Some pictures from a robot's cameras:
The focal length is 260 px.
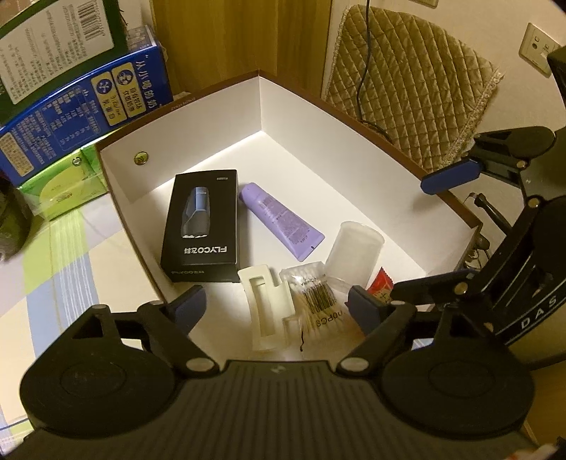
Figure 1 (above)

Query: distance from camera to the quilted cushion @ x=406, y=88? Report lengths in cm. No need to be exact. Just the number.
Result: 51
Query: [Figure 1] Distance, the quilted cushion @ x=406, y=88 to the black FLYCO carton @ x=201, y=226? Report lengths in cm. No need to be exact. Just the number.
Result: 56
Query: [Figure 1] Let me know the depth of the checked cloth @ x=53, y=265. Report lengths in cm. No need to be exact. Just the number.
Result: 28
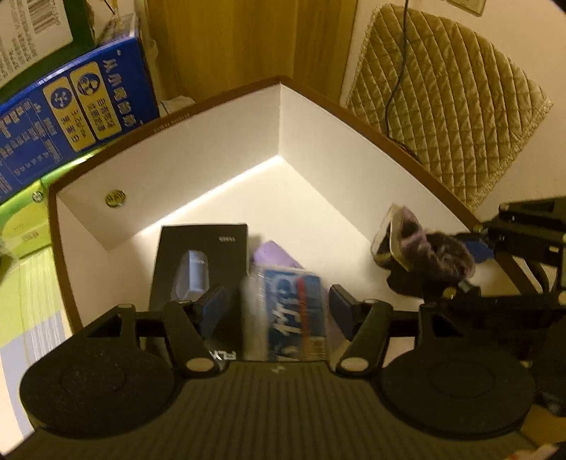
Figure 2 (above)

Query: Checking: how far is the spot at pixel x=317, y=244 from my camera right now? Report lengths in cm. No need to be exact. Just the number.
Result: 27
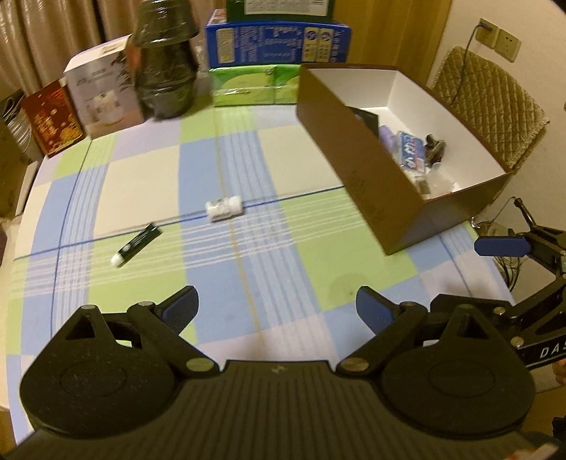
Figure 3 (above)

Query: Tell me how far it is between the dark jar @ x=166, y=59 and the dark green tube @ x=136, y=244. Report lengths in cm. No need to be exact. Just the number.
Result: 34
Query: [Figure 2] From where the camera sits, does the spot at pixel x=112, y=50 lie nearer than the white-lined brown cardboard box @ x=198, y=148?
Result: yes
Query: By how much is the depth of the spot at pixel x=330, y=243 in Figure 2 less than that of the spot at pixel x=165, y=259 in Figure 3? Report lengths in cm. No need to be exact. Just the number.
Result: 5
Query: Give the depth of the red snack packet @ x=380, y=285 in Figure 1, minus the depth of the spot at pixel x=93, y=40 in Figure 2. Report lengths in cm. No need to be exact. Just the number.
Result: 12
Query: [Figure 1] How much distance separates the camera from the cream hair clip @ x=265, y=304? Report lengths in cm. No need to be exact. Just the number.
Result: 25
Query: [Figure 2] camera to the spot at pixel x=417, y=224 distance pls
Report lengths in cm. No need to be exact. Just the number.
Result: 15
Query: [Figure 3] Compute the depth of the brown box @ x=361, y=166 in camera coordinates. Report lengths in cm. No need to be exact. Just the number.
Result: 34
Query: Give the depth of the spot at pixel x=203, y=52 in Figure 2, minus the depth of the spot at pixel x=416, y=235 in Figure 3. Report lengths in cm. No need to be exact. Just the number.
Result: 7
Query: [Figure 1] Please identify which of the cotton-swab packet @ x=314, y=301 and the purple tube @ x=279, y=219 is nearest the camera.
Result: cotton-swab packet
